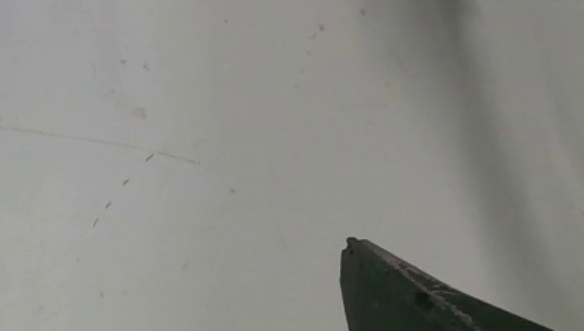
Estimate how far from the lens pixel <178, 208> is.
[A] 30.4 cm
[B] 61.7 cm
A
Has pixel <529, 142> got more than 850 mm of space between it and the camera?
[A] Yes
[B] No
B
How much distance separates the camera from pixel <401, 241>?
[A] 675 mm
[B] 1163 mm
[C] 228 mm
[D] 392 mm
D
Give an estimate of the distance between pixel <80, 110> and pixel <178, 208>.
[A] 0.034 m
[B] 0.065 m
B
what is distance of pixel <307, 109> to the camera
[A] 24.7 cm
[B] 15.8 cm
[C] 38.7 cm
C
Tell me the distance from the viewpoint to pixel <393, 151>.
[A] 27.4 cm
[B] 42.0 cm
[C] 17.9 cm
B
